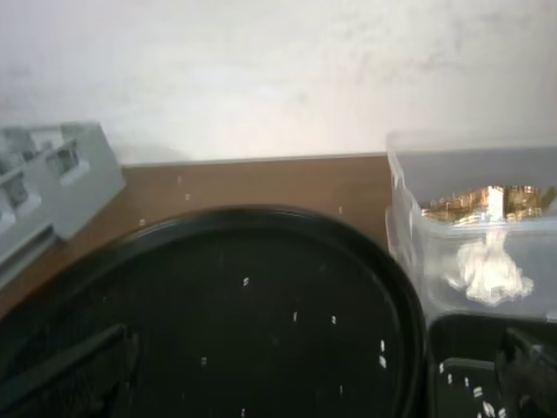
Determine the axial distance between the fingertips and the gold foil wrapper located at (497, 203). Approximately 28.7 cm.
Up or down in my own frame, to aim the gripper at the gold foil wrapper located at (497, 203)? Down.
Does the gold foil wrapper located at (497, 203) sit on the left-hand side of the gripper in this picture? Nope.
